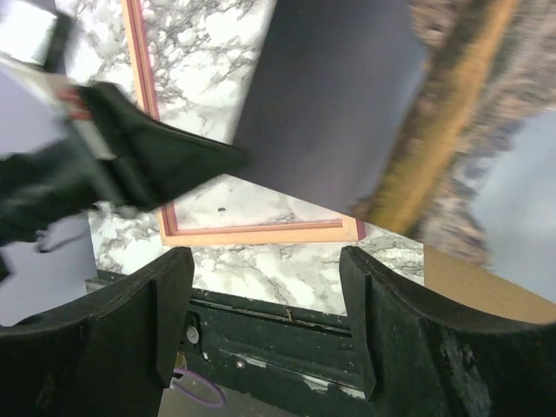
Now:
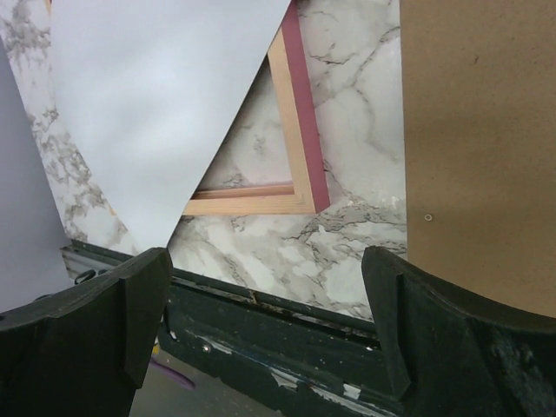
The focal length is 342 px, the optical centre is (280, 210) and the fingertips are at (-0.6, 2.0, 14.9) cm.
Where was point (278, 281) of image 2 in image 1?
[317, 298]
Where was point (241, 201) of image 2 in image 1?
[292, 232]
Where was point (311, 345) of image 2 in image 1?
[342, 350]
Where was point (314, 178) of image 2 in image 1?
[357, 216]
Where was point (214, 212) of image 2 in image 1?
[264, 241]
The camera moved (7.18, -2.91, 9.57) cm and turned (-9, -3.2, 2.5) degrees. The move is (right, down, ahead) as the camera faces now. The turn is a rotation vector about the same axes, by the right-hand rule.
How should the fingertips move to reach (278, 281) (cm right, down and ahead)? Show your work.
Match in image 1: (317, 298)
Lens distortion: small
With the camera's turn undone = (317, 298) rotated by (9, 3.2, -2.5) degrees = (338, 241)
Shift in x = 338 − 278 = 60 px
Pixels from centre = 338 − 280 = 58 px
Depth = (focal length × move right − pixels from centre × move ahead) ÷ shift = (342 × 7.18 − 58 × 9.57) ÷ 60 = (2455.56 − 555.06) ÷ 60 = 1900.5 ÷ 60 = 31.7 cm
Right of the camera = (x − centre x) × depth ÷ focal length = (278 − 280) × 31.7 ÷ 342 = -0.2 cm
Down from the camera = (y − centre y) × depth ÷ focal length = (281 − 210) × 31.7 ÷ 342 = 6.6 cm
From the fingertips = (right, down, depth) − fingertips = (-0.2, 6.6, 31.7) − (-0.6, 2.0, 14.9) = (0.4, 4.6, 16.8) cm
Is that point where the fingertips would close? no
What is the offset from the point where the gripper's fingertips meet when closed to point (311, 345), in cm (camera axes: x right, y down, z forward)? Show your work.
Match in image 1: (342, 350)
Lens distortion: small
With the camera's turn undone = (342, 350) rotated by (9, 3.2, -2.5) degrees = (363, 289)
Shift in y = 289 − 345 = -56 px
Pixels from centre = 289 − 210 = 79 px
Depth = (focal length × move down − pixels from centre × move ahead) ÷ shift = (342 × (-2.91) − 79 × 9.57) ÷ (-56) = (-995.22 − 756.03) ÷ (-56) = -1751.25 ÷ (-56) = 31.3 cm
Right of the camera = (x − centre x) × depth ÷ focal length = (311 − 280) × 31.3 ÷ 342 = 2.8 cm
Down from the camera = (y − centre y) × depth ÷ focal length = (345 − 210) × 31.3 ÷ 342 = 12.4 cm
From the fingertips = (right, down, depth) − fingertips = (2.8, 12.4, 31.3) − (-0.6, 2.0, 14.9) = (3.4, 10.4, 16.4) cm
Is that point where the fingertips would close? no
